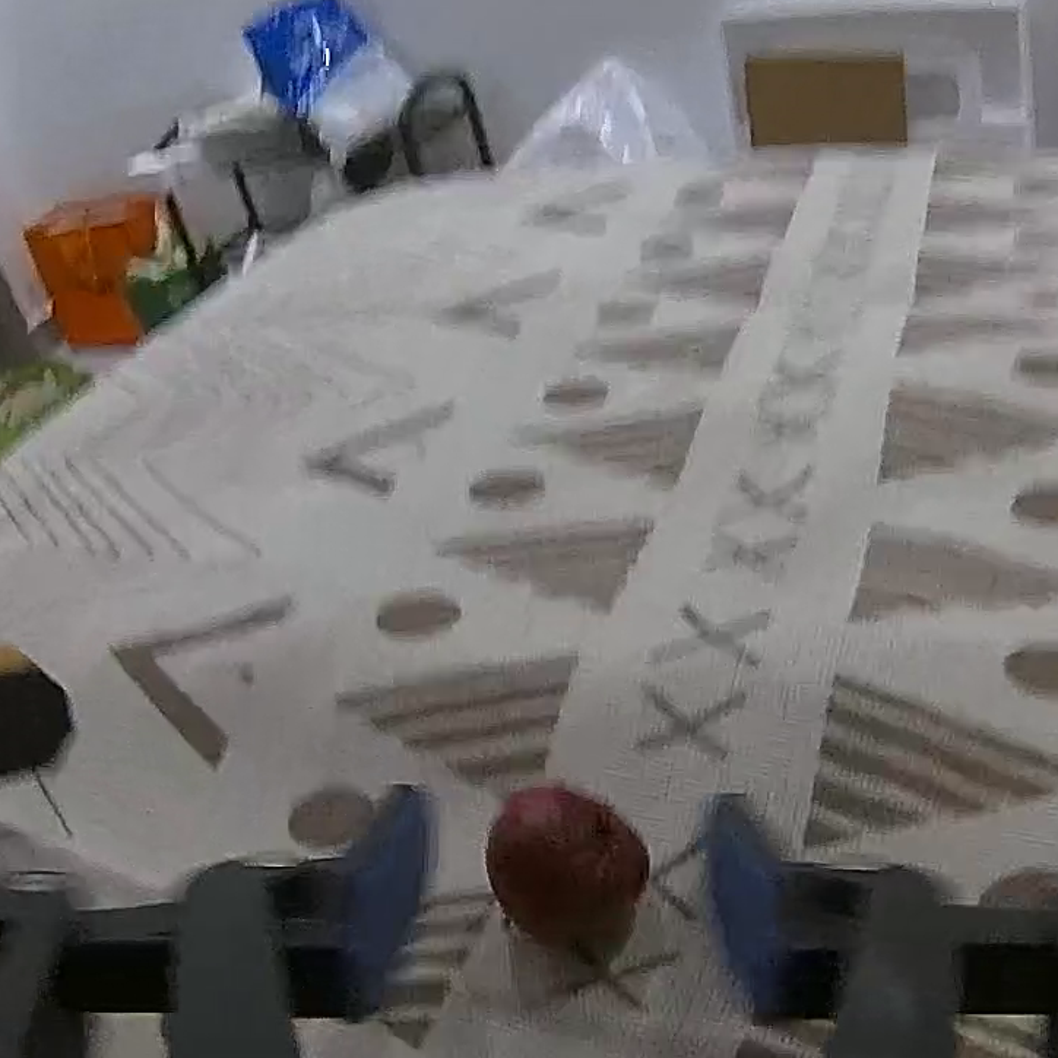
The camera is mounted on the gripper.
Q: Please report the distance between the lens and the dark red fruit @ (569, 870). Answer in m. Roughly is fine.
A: 0.15m
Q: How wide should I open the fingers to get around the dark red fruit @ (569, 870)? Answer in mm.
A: 24mm
